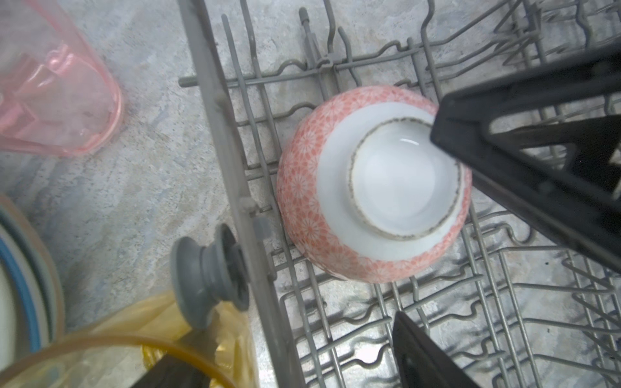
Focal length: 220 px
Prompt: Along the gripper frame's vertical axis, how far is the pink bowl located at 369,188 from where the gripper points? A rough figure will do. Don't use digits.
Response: five centimetres up

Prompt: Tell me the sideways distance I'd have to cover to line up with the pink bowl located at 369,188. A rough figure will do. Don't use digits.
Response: three centimetres to the right

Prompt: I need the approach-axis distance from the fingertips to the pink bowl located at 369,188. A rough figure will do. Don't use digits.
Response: two centimetres

